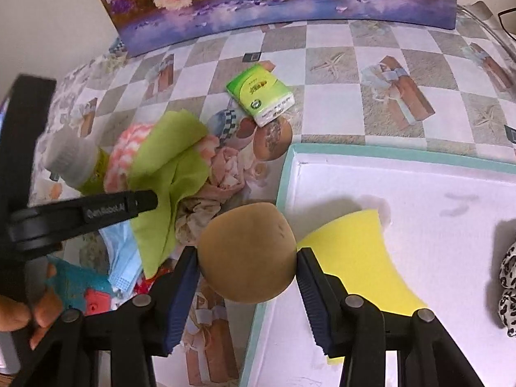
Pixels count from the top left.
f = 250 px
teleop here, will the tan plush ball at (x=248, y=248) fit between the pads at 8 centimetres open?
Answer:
Yes.
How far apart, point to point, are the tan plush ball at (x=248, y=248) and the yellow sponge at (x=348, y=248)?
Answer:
8.1 centimetres.
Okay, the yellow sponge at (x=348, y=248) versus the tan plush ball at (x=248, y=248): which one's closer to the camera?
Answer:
The tan plush ball.
